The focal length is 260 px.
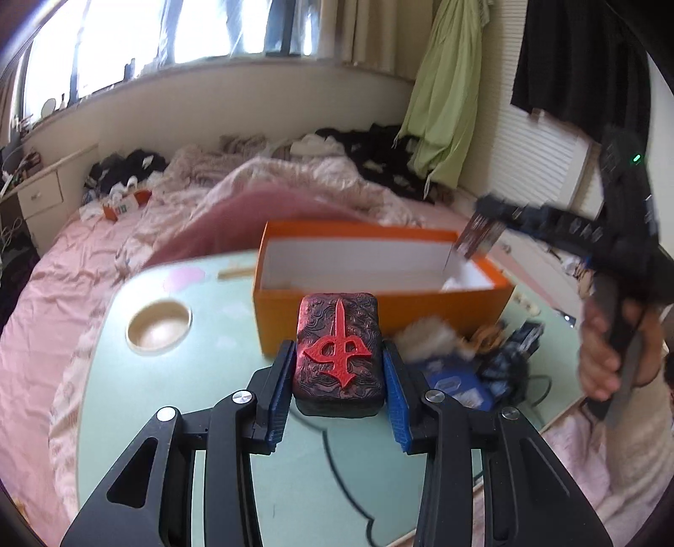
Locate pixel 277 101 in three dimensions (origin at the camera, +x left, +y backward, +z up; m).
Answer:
(0.291, -1.038, 0.902)

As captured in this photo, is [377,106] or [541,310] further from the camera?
[377,106]

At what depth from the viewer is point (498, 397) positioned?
0.516 feet

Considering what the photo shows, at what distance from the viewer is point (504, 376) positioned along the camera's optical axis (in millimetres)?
162

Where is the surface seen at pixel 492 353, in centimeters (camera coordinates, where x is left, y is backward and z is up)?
(-13.8, -19.3, -6.3)

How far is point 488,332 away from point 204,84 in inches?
56.55

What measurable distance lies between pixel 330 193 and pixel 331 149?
17.50 inches

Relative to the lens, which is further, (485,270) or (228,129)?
(228,129)

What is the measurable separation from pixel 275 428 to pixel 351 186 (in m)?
0.72

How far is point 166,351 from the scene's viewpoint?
193 millimetres

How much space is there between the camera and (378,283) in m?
0.30

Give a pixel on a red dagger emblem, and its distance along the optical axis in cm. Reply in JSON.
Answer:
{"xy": [339, 354], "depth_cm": 10.3}

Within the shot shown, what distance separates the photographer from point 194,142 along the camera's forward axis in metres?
1.02

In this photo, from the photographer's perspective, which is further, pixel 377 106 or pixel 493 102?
pixel 377 106

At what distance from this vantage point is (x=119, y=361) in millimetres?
170

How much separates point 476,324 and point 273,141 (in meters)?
1.28

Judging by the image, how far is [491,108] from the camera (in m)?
0.74

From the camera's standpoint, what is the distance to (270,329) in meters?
0.19
